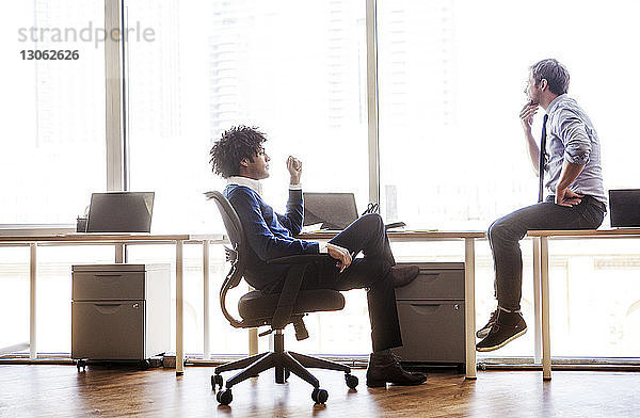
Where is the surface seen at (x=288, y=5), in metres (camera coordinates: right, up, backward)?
(-0.19, 1.23, -4.87)

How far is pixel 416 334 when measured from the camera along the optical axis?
4.02 m

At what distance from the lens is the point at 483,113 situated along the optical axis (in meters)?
4.63

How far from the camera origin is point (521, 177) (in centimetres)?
457

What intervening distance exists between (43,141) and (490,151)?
274 cm

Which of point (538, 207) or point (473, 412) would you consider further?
point (538, 207)

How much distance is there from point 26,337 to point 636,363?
3536mm

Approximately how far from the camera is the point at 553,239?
4.36 m

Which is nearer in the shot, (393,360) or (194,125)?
(393,360)

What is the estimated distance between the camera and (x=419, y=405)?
3.23 metres

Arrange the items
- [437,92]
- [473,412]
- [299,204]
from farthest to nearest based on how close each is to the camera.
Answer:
[437,92] > [299,204] > [473,412]

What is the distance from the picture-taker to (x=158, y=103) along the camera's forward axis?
195 inches

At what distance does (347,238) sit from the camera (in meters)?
3.45

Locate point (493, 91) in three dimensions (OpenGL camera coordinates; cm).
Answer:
(99, 68, -462)

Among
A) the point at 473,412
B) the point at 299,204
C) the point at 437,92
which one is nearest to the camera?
the point at 473,412

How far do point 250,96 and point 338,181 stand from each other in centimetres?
75

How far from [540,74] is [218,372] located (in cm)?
212

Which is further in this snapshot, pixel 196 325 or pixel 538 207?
pixel 196 325

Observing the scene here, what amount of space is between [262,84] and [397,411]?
239 centimetres

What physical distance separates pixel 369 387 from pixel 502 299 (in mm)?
765

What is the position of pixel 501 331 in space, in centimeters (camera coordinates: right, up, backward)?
(86, -58, -381)

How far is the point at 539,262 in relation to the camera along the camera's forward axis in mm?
4242

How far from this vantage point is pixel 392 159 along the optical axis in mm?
4727
